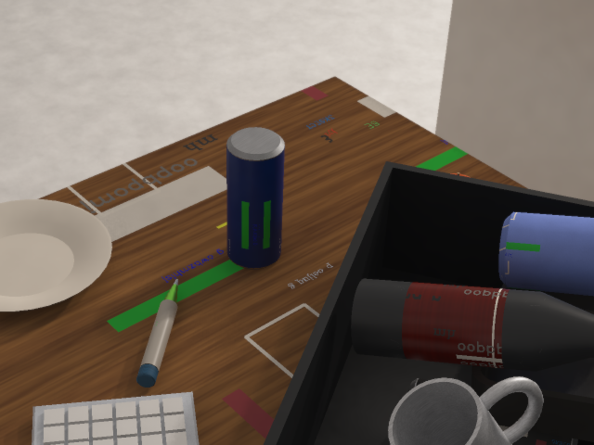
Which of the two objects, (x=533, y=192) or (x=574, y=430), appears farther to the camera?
(x=533, y=192)

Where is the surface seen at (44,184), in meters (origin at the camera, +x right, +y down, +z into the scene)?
(-0.511, -0.076, 2.229)

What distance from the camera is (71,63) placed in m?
2.63

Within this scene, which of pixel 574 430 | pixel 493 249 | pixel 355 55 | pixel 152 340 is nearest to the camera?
pixel 574 430

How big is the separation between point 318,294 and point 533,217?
232 millimetres

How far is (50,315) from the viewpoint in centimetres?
100.4

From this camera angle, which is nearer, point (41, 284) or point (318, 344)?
point (318, 344)

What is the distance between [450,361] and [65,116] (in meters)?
1.76

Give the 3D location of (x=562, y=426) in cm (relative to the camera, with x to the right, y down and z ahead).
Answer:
(19.6, 15.1, 81.3)

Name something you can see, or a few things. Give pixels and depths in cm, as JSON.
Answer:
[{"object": "marker", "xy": [158, 339], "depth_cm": 96.0}]

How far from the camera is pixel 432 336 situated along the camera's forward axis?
2.708 ft

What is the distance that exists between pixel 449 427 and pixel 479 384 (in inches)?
2.71

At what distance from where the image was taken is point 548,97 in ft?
4.66

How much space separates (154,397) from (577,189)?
2.436ft

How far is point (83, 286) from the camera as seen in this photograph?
3.310ft

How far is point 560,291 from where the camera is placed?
2.958 ft

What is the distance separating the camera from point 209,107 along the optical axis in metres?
2.49

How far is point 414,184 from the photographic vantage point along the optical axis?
3.298 feet
